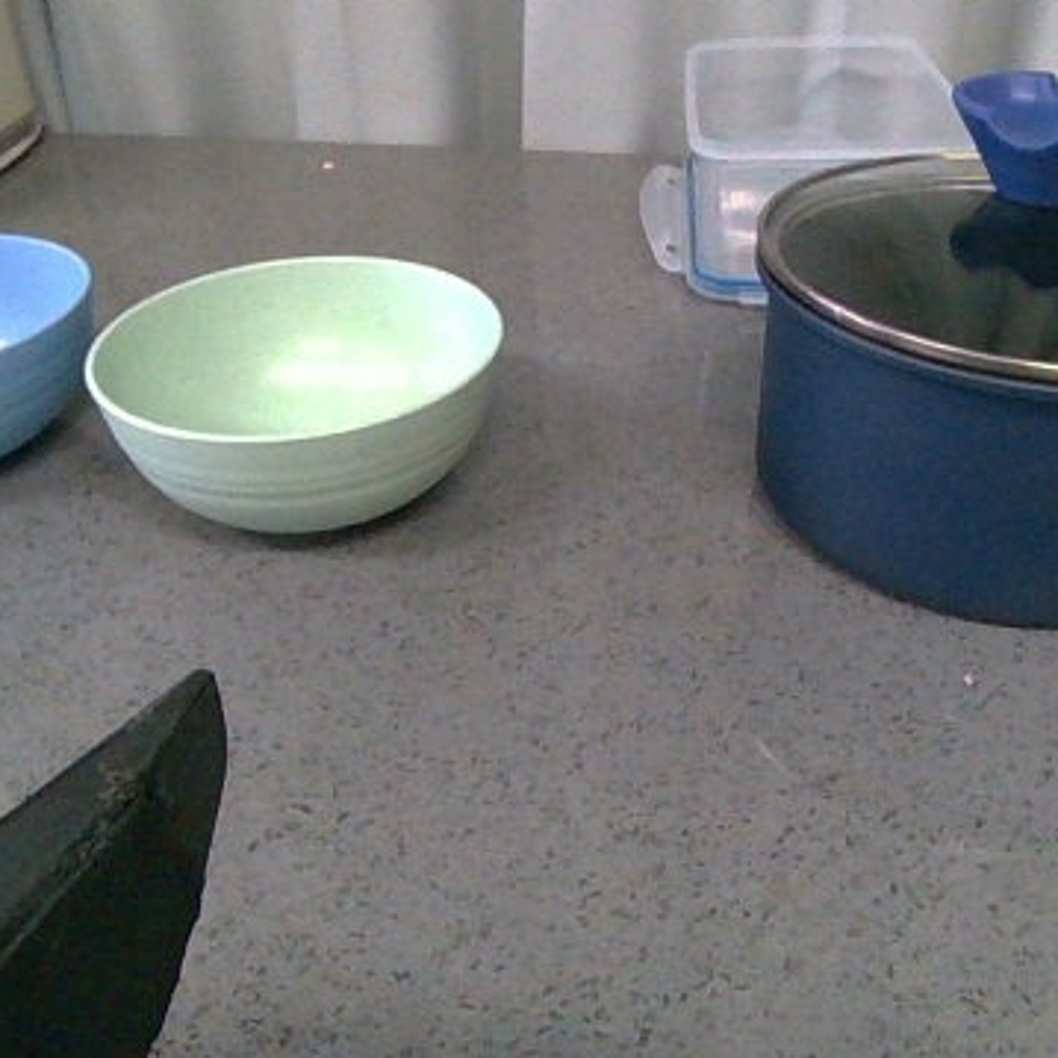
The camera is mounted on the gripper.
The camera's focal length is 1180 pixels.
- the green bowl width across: 12.2 centimeters
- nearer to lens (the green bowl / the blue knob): The blue knob
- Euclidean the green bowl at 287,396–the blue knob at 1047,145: 27.5 centimeters
